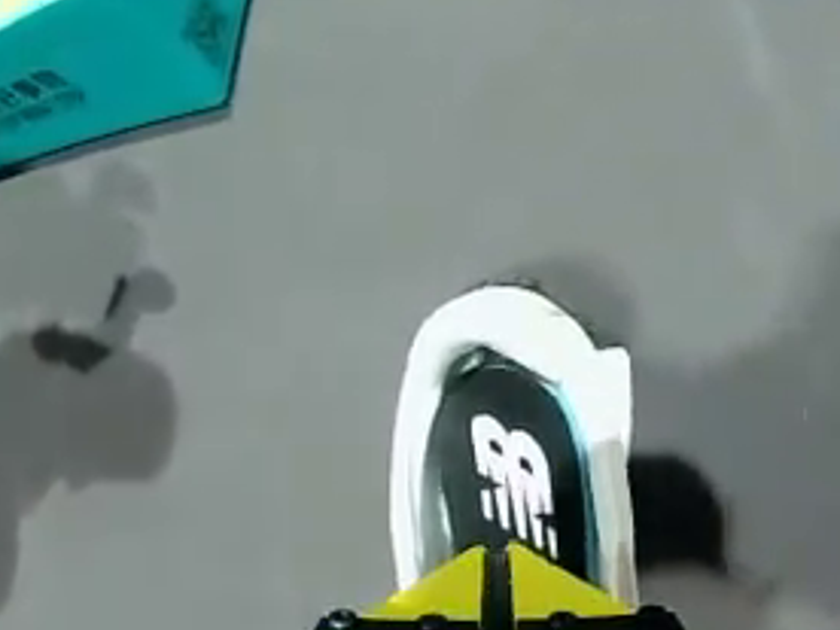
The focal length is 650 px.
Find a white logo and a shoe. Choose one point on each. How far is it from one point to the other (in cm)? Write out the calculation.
White logo: pixel (515, 470), depth: about 22.7 cm
Shoe: pixel (515, 406), depth: about 21.8 cm
Offset in the image plane: about 2.4 cm
Depth offset = 22.7 - 21.8 = 0.9 cm
Straight-line distance = sqrt(offset in the image plane^2 + depth offset^2) = sqrt(2.4^2 + 0.9^2) = 2.6 cm
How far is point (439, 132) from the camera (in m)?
0.34
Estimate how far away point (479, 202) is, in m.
0.33
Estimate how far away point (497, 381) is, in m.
0.22
